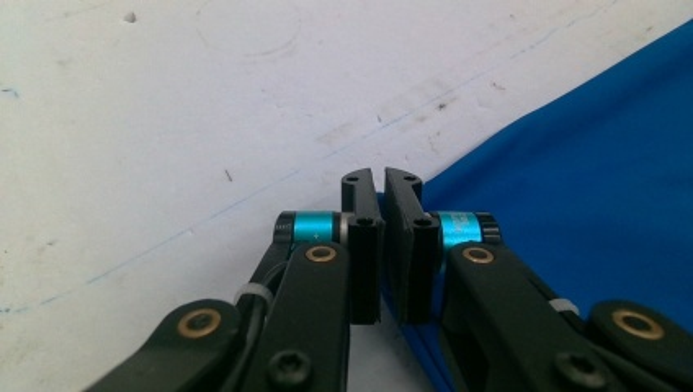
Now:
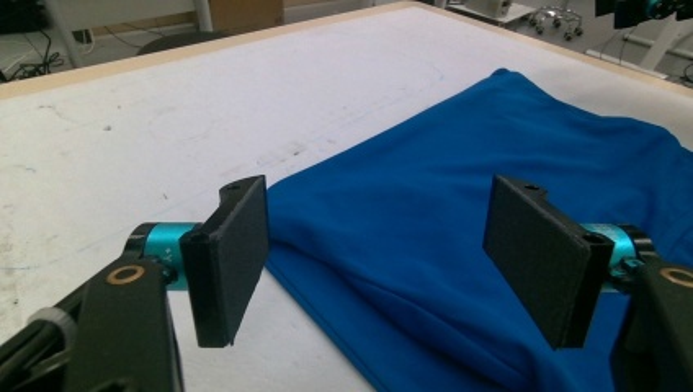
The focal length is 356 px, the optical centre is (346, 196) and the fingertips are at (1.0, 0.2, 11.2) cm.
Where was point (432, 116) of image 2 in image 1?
[676, 53]
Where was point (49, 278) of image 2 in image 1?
[43, 339]
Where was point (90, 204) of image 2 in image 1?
[107, 180]
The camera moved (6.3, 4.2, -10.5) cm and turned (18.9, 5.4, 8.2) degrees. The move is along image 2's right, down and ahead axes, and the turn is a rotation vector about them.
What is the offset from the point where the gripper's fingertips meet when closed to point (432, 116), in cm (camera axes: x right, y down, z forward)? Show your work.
In image 1: (676, 53)
Lens distortion: small
Without the rotation = (676, 53) rotated by (-18.9, -5.4, -8.2) degrees = (583, 147)
Disparity in x = 583 − 432 = 151 px
Pixels from centre = 583 − 346 = 237 px
Depth = (focal length × move right − pixels from centre × move ahead) ÷ disparity = (356 × 6.3 − 237 × (-10.5)) ÷ 151 = (2242.8 − (-2488.5)) ÷ 151 = 4731.3 ÷ 151 = 31.3 cm
Right of the camera = (x − centre x) × depth ÷ focal length = (432 − 346) × 31.3 ÷ 356 = 7.6 cm
Down from the camera = (y − centre y) × depth ÷ focal length = (116 − 196) × 31.3 ÷ 356 = -7.0 cm
From the fingertips = (right, down, depth) − fingertips = (7.6, -7.0, 31.3) − (1.0, 0.2, 11.2) = (6.6, -7.2, 20.1) cm
Between the fingers? no
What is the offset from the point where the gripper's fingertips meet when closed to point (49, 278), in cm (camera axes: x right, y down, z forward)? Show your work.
In image 1: (43, 339)
Lens distortion: small
Without the rotation = (43, 339) rotated by (-18.9, -5.4, -8.2) degrees = (-74, 599)
Disparity in y = 599 − 278 = 321 px
Pixels from centre = 599 − 196 = 403 px
Depth = (focal length × move down − pixels from centre × move ahead) ÷ disparity = (356 × 4.2 − 403 × (-10.5)) ÷ 321 = (1495.2 − (-4231.5)) ÷ 321 = 5726.7 ÷ 321 = 17.8 cm
Right of the camera ≈ -15.0 cm
Down from the camera ≈ 4.2 cm
From the fingertips = (right, down, depth) − fingertips = (-15.0, 4.2, 17.8) − (1.0, 0.2, 11.2) = (-16.0, 4.0, 6.6) cm
Between the fingers? no
